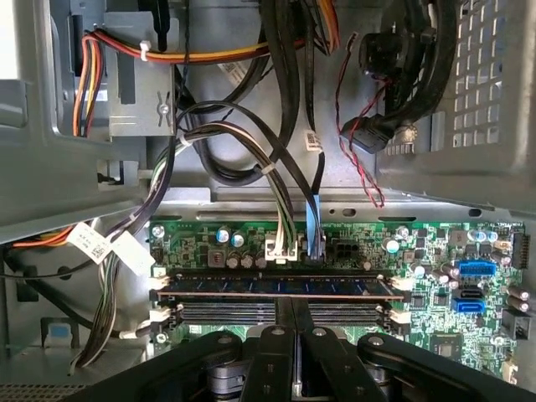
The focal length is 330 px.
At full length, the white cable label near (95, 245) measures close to 2 centimeters.
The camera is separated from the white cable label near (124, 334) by 22 centimeters.
